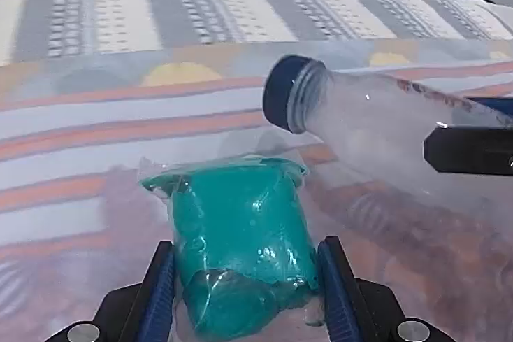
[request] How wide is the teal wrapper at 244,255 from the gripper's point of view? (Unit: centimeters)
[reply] 3.4 cm
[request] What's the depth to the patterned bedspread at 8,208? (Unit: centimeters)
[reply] 19.2 cm
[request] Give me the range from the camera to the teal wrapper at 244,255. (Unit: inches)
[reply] 4.0 in
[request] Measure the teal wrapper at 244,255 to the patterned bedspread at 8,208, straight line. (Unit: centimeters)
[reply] 15.1 cm
